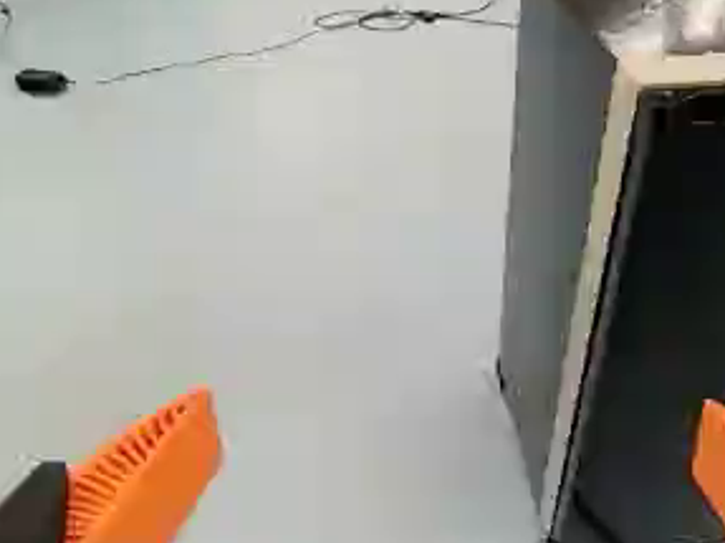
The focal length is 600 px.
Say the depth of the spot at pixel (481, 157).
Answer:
1.89 m
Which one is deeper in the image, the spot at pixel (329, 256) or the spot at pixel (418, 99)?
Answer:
the spot at pixel (418, 99)
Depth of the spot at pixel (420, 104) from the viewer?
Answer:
2.21 m
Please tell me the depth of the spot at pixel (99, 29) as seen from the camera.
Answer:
3.02 m
